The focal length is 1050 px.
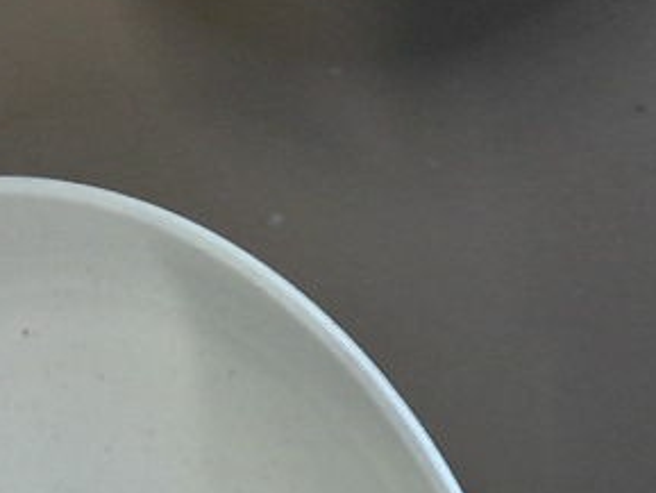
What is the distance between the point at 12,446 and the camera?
8.76 inches

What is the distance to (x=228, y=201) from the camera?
9.23 inches

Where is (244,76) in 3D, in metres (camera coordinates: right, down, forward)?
(-0.018, -0.037, 0.233)

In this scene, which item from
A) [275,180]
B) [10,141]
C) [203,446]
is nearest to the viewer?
[203,446]

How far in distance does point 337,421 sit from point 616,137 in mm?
79

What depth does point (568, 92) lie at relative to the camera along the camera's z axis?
20.8 centimetres

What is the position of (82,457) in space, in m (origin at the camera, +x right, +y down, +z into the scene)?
(-0.048, 0.042, 0.216)

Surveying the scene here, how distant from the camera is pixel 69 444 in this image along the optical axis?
21.7 centimetres

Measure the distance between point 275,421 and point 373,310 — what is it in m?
0.039

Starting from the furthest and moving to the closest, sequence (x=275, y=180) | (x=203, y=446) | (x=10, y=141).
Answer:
(x=10, y=141)
(x=275, y=180)
(x=203, y=446)

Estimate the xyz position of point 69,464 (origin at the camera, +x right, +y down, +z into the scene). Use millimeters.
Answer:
(-51, 44, 217)

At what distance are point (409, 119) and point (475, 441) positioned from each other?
0.225 feet

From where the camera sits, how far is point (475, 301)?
0.215 meters

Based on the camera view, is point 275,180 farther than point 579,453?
Yes

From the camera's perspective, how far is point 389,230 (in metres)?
0.221

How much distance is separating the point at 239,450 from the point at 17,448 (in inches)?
2.04

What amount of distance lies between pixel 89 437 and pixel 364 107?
3.42 inches

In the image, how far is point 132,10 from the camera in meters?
0.243

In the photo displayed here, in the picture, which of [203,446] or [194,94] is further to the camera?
[194,94]

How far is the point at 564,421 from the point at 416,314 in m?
0.038

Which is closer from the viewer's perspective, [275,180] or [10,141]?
[275,180]

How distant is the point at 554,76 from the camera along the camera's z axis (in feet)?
0.686

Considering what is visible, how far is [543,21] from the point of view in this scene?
210 mm
